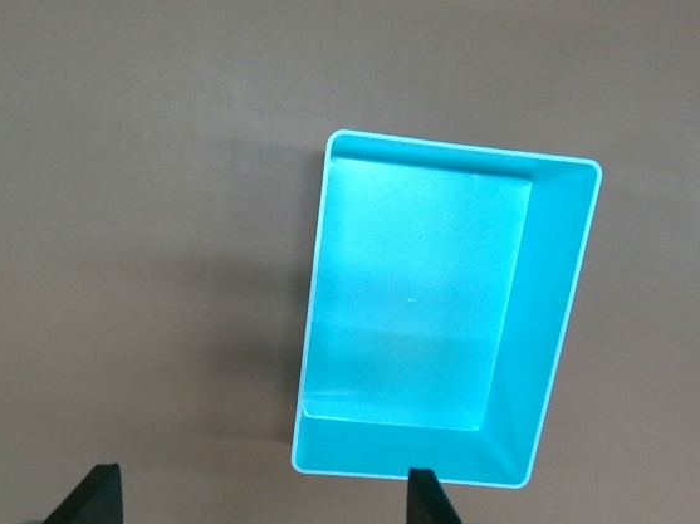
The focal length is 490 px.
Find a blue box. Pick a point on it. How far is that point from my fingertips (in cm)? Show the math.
Where the fingertips would meet: at (268, 480), depth: about 16.4 cm
Blue box: at (450, 248), depth: about 53.1 cm
Ahead = object depth - fingertip depth = 53.1 - 16.4 = 36.7 cm
Right of the fingertips: about 17.4 cm
Down from the fingertips: about -12.0 cm
Distance = sqrt(ahead^2 + right^2 + down^2) = sqrt(36.7^2 + 17.4^2 + (-12.0)^2) = 42.4 cm
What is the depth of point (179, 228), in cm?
51.7
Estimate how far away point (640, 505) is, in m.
0.609
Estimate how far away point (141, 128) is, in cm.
49.4
